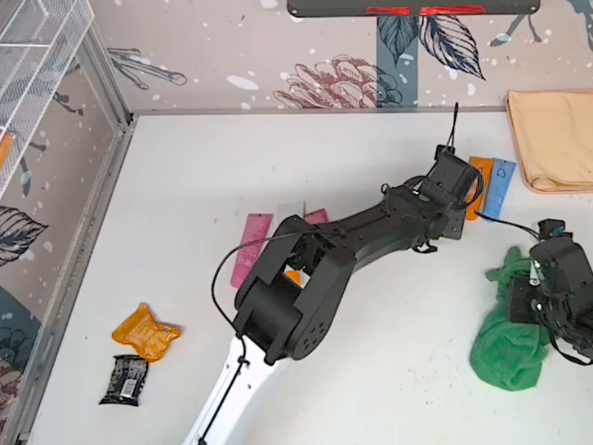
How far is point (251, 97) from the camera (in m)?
1.26
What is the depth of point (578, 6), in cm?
113.3
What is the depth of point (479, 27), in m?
1.16
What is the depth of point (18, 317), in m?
0.93
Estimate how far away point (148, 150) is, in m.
1.18
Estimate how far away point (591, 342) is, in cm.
67.1
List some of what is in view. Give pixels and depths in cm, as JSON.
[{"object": "beige folded cloth", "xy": [565, 140], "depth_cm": 118.3}]
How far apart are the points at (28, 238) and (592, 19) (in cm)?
107.9
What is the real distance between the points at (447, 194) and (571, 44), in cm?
52.1
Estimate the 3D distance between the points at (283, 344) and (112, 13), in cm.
77.1
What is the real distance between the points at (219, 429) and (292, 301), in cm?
16.0
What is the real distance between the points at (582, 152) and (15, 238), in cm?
100.4
